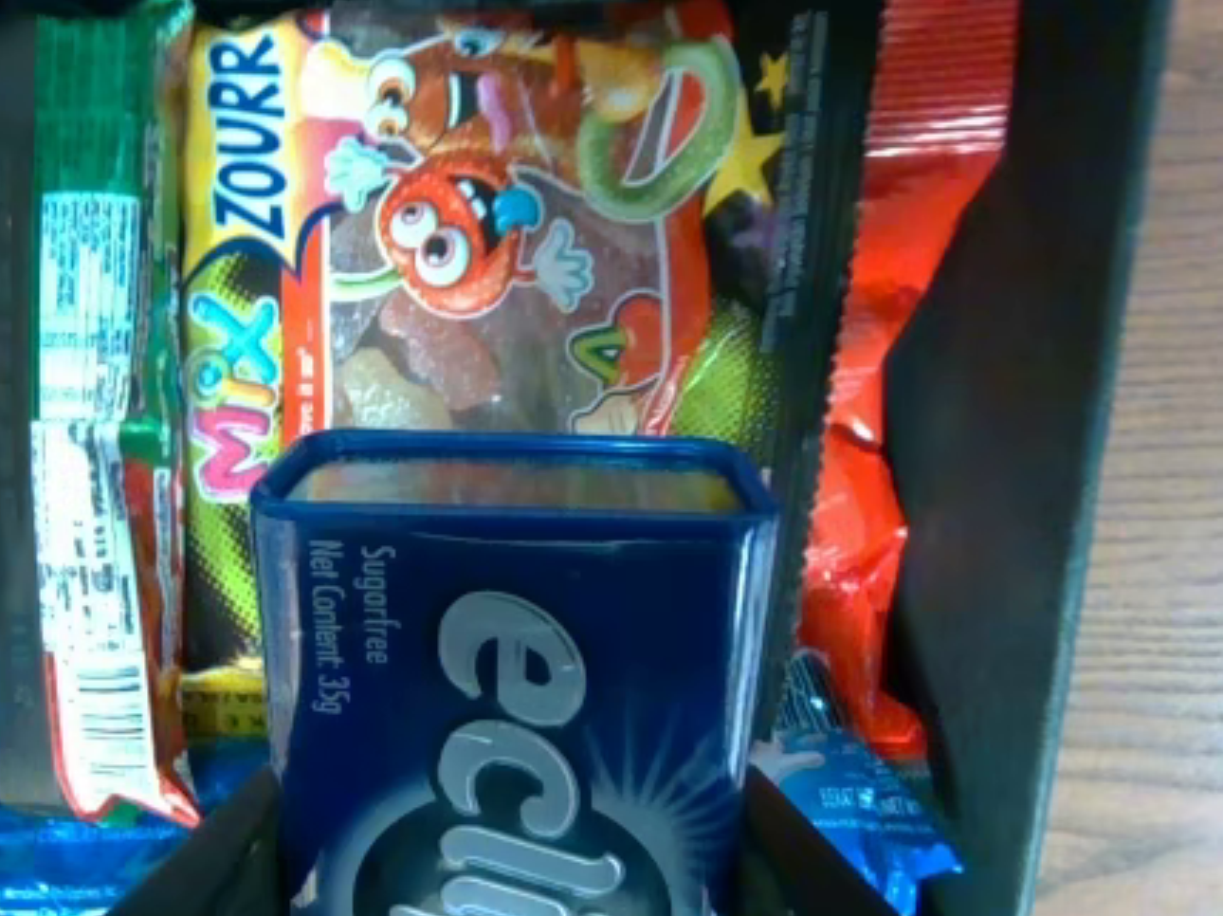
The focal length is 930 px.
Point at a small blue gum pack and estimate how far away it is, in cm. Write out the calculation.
Location: (519, 576)
Edge pixels: (271, 714), (749, 714)
Span in pixels = 749 − 271 = 478 px
Actual span ≈ 3.7 cm
Distance from the camera = focal length × actual span ÷ span in pixels = 930 × 3.7 ÷ 478 = 7.2 cm
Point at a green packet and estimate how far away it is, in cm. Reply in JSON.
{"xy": [81, 405], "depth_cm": 14.0}
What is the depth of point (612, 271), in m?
0.14
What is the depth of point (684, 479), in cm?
7.6
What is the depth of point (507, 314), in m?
0.14
